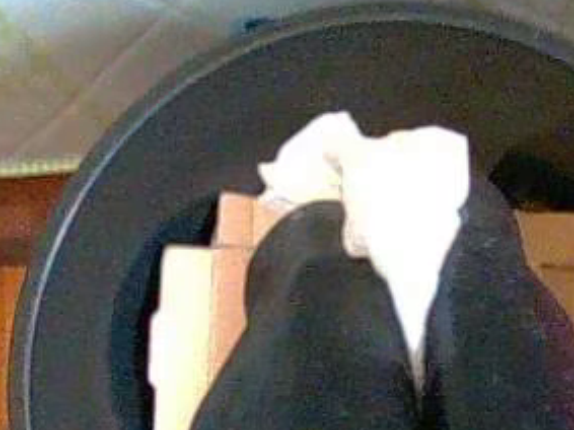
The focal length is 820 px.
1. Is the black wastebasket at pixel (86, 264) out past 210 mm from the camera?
Yes
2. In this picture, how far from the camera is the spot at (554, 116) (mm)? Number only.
334
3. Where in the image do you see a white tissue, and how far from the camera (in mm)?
(382, 183), 71 mm
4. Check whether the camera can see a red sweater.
No
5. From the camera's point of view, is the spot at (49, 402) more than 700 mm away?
No
